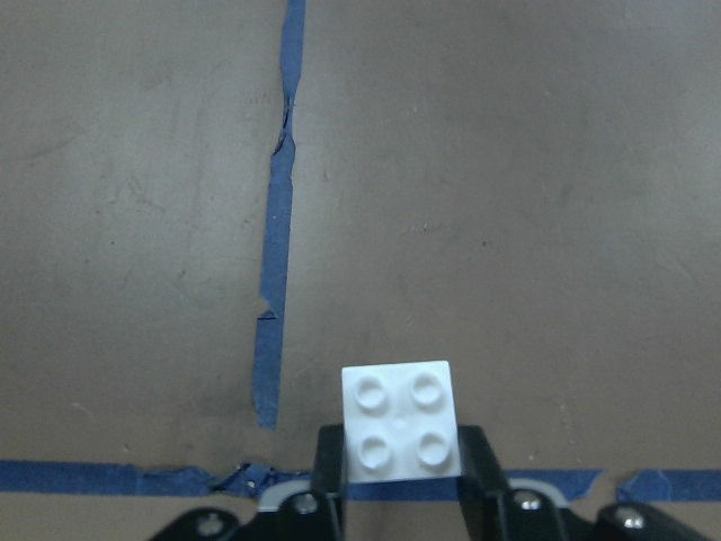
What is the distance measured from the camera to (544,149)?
215mm

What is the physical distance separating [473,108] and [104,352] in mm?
175

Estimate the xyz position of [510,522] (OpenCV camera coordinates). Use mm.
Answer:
(29, 51, 103)

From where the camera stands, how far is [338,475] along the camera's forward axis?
0.402 ft

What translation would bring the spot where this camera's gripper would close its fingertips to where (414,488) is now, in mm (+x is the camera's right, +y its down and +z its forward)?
(5, 13, 12)

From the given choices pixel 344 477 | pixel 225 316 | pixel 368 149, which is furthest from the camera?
pixel 368 149

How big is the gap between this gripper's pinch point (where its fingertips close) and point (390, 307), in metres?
0.056

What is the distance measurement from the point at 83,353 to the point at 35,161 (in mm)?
87

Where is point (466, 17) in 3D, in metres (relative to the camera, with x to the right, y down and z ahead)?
(0.046, -0.115, 0.240)

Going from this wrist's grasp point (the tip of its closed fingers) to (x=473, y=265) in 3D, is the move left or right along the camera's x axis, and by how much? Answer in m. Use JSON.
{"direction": "right", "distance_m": 0.030}

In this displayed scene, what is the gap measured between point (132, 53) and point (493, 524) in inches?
9.33

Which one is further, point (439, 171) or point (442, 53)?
point (442, 53)

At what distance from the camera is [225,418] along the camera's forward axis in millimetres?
180

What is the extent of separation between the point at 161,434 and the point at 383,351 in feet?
0.268

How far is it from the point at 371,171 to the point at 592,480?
13.8cm

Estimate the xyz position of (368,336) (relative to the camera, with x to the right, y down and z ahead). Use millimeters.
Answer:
(1, 25, 190)

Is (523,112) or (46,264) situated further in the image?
(523,112)

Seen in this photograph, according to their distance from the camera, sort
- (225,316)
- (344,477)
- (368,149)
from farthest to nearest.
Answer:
(368,149) → (225,316) → (344,477)

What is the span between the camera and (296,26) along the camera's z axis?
0.784 feet

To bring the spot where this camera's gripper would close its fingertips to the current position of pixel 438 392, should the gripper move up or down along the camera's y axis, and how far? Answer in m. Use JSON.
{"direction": "up", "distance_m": 0.025}

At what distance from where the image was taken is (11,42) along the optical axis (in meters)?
0.238

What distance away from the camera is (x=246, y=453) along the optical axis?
0.176m

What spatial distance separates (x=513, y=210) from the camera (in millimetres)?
206

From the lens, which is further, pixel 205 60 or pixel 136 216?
pixel 205 60

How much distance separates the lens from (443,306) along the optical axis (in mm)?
193

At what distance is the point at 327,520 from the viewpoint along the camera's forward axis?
0.106 meters

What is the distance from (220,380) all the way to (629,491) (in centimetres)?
14.3
